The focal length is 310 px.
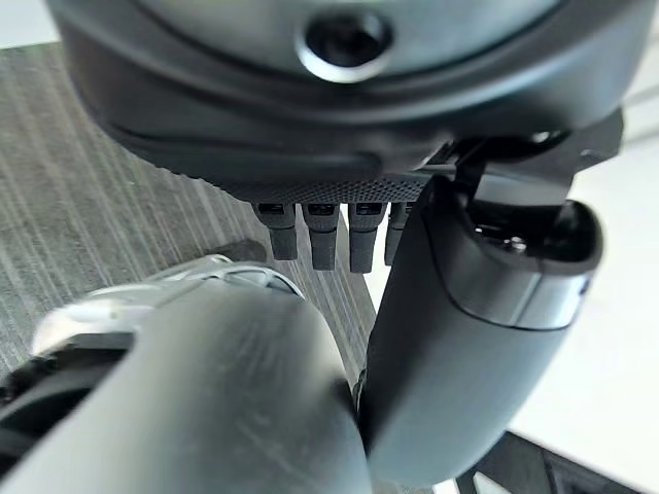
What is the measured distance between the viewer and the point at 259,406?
3.62 inches

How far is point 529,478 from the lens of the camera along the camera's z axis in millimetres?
515

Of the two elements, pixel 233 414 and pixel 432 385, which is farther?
pixel 233 414

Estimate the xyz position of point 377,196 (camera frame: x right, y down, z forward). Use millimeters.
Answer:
(12, -22, 107)

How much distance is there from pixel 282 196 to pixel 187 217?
55.2cm

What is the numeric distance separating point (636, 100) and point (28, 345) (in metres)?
0.820

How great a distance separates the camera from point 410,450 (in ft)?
0.252

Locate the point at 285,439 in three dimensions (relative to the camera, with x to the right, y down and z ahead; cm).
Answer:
(-1.6, 5.0, 8.5)

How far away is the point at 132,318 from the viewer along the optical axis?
0.141 meters

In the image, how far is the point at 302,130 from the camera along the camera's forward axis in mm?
53

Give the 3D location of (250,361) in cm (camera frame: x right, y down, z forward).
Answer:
(-3.3, 3.6, 10.8)

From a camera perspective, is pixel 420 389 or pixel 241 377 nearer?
pixel 420 389

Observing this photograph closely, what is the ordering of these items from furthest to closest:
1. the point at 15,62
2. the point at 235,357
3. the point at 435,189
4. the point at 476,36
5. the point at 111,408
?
the point at 15,62 > the point at 235,357 > the point at 111,408 > the point at 435,189 > the point at 476,36

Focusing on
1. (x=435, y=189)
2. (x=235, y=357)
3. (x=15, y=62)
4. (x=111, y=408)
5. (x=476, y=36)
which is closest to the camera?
(x=476, y=36)

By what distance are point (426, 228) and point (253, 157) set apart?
0.037m

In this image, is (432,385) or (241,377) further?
(241,377)

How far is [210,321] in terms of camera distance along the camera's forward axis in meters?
0.125

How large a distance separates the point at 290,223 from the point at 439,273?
0.103 meters

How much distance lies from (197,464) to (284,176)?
7.0cm

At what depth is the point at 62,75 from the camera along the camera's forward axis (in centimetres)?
49.9

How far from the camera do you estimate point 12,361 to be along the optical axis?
48.4 cm

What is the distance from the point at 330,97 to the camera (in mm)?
48

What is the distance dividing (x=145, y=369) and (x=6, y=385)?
64mm
